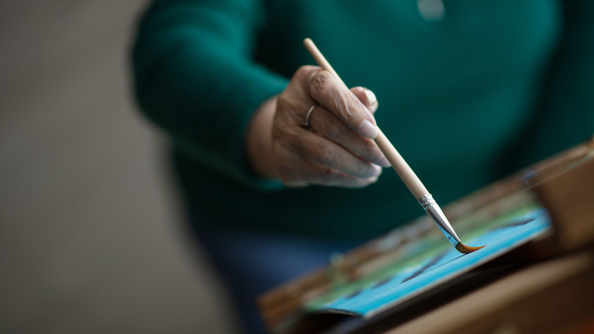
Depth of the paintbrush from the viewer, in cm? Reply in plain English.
Somewhere near 43.4 centimeters.
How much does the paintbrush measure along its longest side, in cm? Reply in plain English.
It measures roughly 18.4 centimeters.
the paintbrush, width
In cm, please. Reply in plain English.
I'd put it at 0.8 centimeters.
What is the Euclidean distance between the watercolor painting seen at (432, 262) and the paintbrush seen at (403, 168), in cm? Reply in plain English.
I get 7.7 centimeters.
